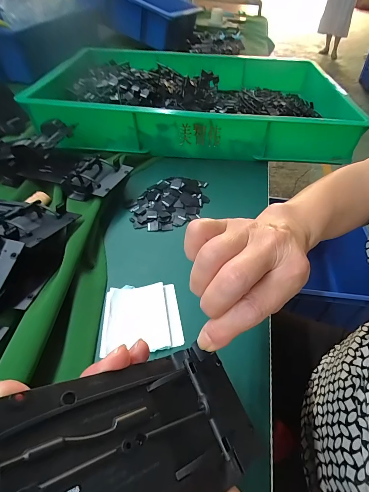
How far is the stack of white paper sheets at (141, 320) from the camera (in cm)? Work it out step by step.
Edges: (101, 326), (182, 325)
Physical span ≈ 7.8 cm
Apparent span = √((182 - 101)² + (326 - 325)²) = 81 px
Focal length ≈ 270 px
Distance = focal length × physical span / apparent span = 270 × 7.8 / 81 = 26.0 cm
